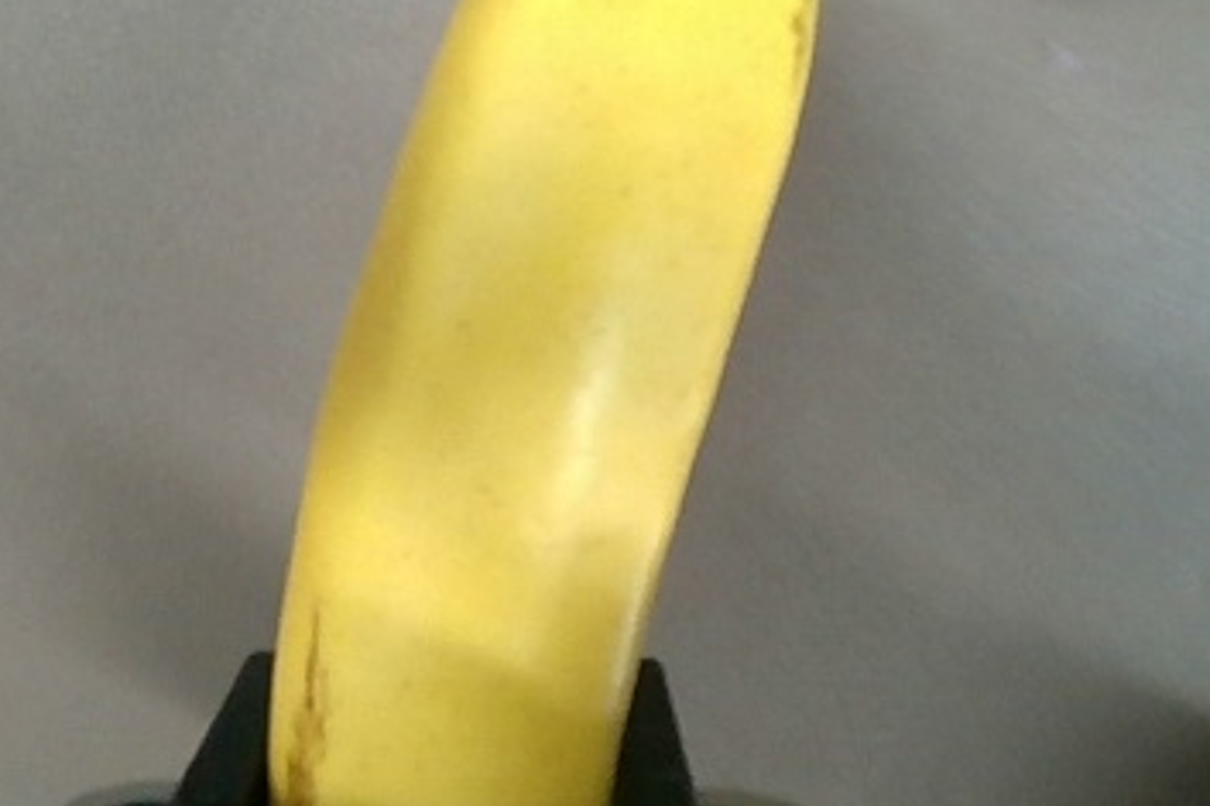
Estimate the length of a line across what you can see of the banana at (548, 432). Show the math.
Physical span ≈ 3.5 cm
Opposite edges: (330, 381), (691, 466)
Apparent span = √((691 - 330)² + (466 - 381)²) = 371 px
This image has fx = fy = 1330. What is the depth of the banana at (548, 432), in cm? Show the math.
Depth = focal length · physical span / apparent span = 1330 · 3.5 / 371 = 12.5 cm
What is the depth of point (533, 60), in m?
0.118
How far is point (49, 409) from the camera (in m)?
0.249
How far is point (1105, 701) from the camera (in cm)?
25.8
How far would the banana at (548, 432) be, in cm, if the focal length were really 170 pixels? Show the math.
Depth = focal length · physical span / apparent span = 170 · 3.5 / 371 = 1.6 cm
